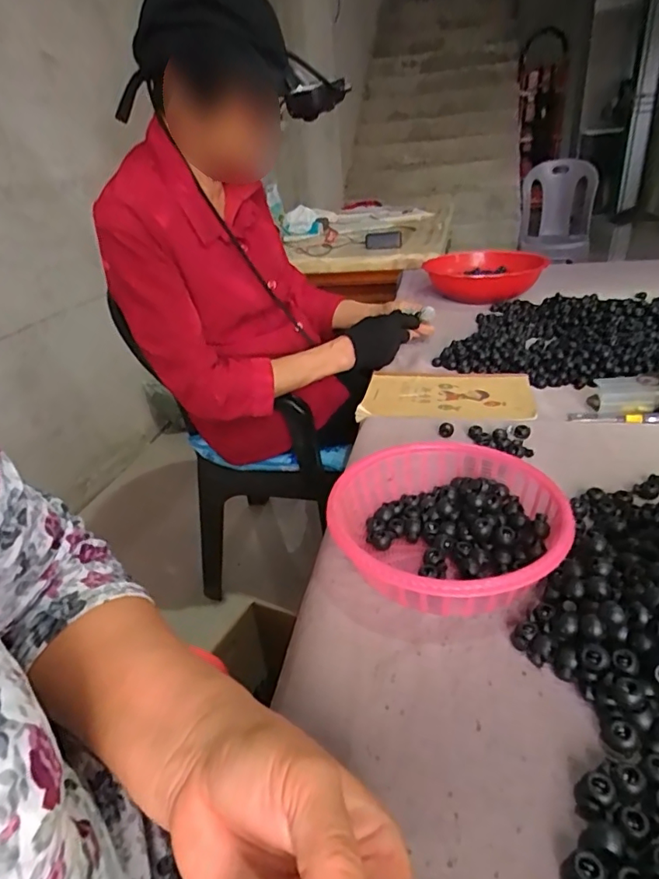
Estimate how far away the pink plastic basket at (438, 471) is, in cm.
39.4
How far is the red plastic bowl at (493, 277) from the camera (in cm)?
107.5
